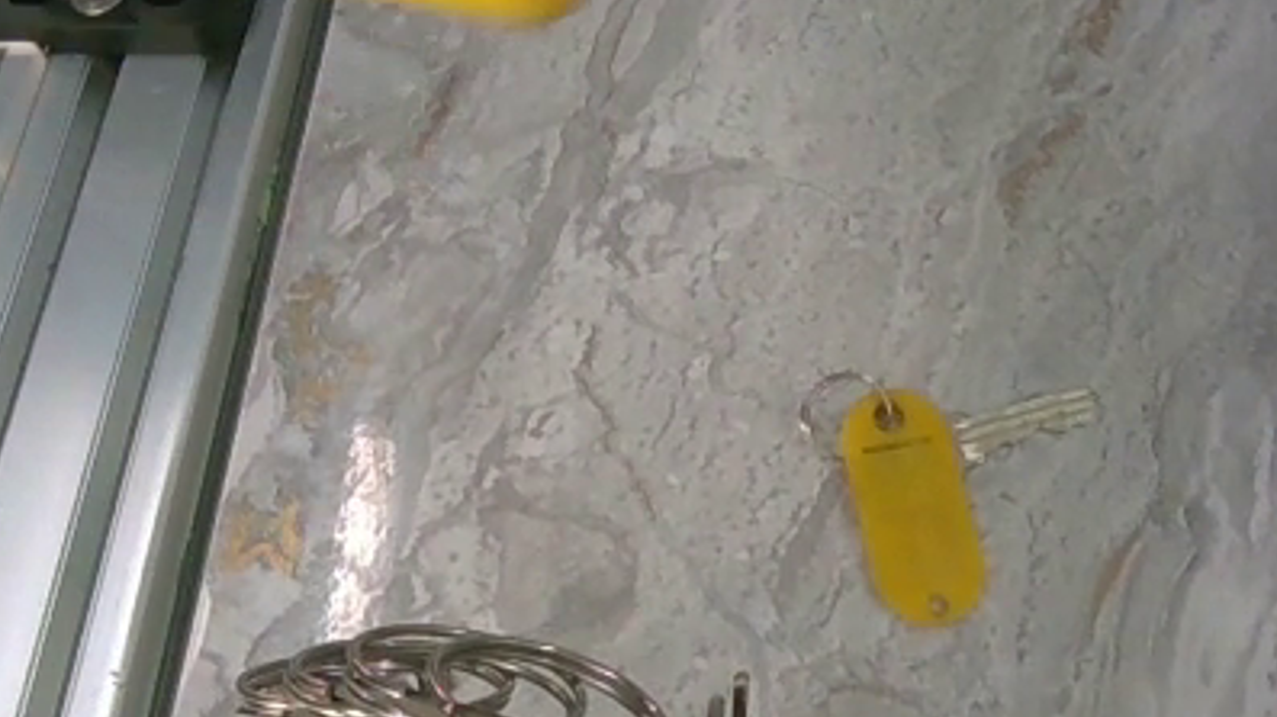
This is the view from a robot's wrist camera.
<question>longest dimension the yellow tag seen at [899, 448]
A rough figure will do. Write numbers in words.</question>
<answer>five centimetres</answer>
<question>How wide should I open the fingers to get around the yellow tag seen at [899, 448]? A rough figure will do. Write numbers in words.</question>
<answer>two centimetres</answer>
